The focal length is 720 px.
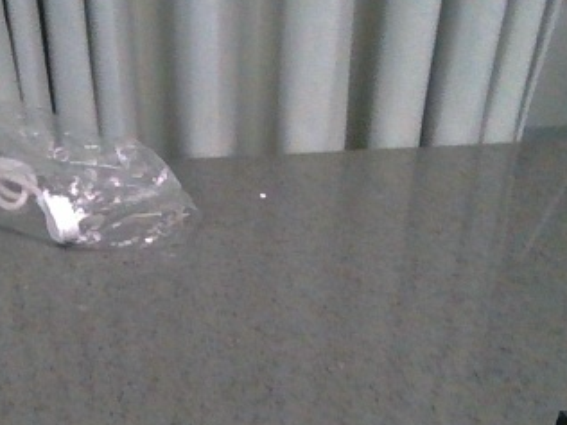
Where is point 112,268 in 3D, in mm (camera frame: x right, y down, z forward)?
(-118, 38, 481)

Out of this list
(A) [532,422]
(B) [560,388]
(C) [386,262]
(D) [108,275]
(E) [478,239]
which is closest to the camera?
(A) [532,422]

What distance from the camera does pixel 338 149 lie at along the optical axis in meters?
0.696

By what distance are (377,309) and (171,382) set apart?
14.4 centimetres

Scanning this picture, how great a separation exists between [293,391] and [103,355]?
0.109 meters

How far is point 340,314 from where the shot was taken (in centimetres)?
44.5

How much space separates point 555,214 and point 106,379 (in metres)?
0.378

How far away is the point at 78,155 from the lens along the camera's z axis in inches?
19.89

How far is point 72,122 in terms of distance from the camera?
23.45 inches

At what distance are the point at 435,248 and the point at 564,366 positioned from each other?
138mm

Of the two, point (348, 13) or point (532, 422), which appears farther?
point (348, 13)

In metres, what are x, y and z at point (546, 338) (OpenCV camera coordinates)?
(0.152, 0.074, 0.435)

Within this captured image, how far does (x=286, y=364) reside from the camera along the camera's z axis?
397mm

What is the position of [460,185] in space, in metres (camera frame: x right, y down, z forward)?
(0.145, -0.021, 0.625)

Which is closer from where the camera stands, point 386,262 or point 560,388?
point 560,388

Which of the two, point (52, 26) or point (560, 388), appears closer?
point (560, 388)

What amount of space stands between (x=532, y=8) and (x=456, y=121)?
0.112 m

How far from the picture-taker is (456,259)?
0.514m

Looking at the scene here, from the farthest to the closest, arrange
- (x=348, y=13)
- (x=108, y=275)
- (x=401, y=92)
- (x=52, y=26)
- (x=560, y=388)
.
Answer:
(x=401, y=92) → (x=348, y=13) → (x=52, y=26) → (x=108, y=275) → (x=560, y=388)

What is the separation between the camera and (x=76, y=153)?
50.7 centimetres

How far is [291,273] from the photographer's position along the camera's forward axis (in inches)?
19.14

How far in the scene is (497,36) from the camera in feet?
2.180

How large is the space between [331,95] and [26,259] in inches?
12.53
